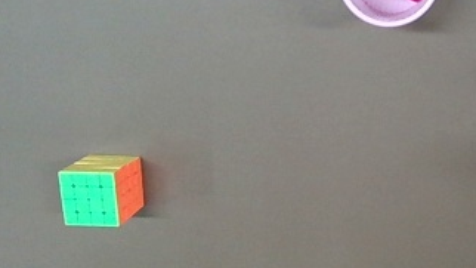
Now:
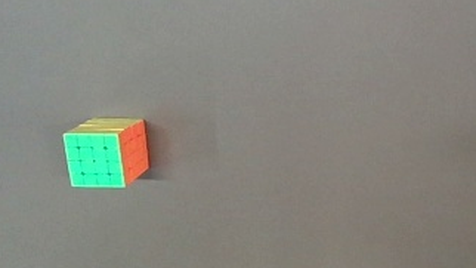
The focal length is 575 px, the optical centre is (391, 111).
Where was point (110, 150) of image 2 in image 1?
[105, 188]
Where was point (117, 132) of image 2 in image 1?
[113, 170]
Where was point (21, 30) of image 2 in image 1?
[20, 66]
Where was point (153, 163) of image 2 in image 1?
[148, 202]
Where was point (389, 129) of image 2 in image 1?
[387, 170]
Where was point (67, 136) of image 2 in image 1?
[62, 174]
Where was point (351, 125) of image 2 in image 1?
[348, 165]
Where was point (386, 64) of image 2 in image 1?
[385, 105]
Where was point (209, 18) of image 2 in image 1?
[208, 57]
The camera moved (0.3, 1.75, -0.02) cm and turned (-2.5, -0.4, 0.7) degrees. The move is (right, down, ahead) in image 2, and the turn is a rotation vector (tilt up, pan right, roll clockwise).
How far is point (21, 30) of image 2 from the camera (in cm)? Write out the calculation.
In image 1: (20, 66)
Lens distortion: too large to triangulate
Depth ~ 61.7 cm
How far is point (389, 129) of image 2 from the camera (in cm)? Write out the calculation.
In image 1: (387, 170)
Lens distortion: small
Corrected for the turn = (387, 170) rotated by (2.5, 0.4, -0.7) degrees = (392, 145)
Shift in y = 145 - 129 = 16 px
Pixels from centre = 145 - 111 = 34 px
Depth = (focal length * move down - pixels from centre * move ahead) / shift = (575 * 1.75 - 34 * (-0.02)) / 16 = (1006.25 - (-0.68)) / 16 = 1006.93 / 16 = 62.9 cm
